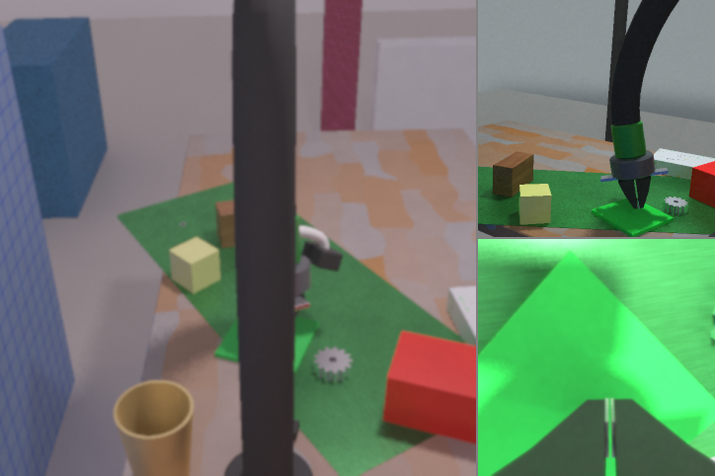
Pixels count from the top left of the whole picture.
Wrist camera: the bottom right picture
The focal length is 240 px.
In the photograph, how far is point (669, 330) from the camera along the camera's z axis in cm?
9.9

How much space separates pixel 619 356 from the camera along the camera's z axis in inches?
3.65

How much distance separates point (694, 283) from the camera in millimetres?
93

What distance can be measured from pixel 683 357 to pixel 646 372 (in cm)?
2.1

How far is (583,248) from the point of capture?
8.0 centimetres

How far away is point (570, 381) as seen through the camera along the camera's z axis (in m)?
0.09

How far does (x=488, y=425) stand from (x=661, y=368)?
0.239 ft

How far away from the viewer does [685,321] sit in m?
0.10

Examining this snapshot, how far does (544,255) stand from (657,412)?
3.15 inches

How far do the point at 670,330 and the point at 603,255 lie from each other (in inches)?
1.62

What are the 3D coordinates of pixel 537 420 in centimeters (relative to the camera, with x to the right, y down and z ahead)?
(-2.4, 2.6, 9.8)

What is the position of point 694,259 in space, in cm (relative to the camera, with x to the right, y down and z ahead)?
(3.8, -3.8, 8.9)

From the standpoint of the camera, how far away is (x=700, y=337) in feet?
0.34

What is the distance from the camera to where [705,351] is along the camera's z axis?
0.352 feet

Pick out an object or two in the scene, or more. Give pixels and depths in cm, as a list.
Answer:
- tile (565, 370): 9.1 cm
